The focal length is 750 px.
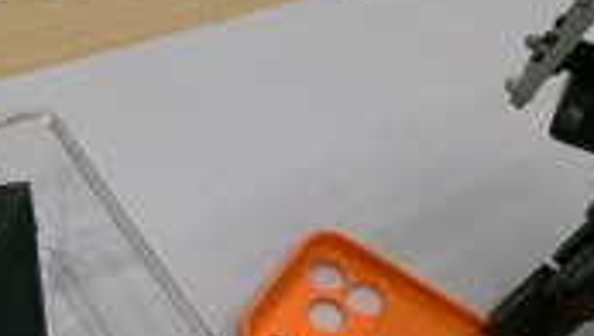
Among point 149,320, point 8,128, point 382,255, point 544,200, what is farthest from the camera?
point 544,200

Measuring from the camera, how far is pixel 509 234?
36.7 cm

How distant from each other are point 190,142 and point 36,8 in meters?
0.159

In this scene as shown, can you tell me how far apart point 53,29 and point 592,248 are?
328 millimetres

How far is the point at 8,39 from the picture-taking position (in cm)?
43.1

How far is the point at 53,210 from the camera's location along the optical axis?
32.0 cm

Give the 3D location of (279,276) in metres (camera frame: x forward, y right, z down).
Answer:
(0.306, -0.007, 0.045)

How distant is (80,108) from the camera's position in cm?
37.4

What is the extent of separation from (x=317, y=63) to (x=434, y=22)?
100 millimetres

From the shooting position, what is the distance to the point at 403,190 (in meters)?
0.375

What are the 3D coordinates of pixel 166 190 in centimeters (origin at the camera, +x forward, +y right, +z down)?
(34.5, -6.0, 1.1)

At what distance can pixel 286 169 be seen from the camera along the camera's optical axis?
0.369 m

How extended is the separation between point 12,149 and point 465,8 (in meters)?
0.341

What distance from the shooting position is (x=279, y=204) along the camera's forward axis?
0.353 metres

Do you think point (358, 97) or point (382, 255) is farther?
point (358, 97)

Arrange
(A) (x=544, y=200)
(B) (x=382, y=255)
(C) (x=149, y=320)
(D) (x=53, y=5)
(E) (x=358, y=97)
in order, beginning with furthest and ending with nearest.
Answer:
(D) (x=53, y=5)
(E) (x=358, y=97)
(A) (x=544, y=200)
(B) (x=382, y=255)
(C) (x=149, y=320)

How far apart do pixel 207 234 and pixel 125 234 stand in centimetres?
9.9

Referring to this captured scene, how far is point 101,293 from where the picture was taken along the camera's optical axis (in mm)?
297

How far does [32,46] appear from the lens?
432mm

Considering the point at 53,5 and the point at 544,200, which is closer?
the point at 544,200

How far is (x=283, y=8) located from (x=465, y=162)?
154 millimetres

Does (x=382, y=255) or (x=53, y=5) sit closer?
(x=382, y=255)

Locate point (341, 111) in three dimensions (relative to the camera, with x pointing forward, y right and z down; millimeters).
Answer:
(409, 24, -30)
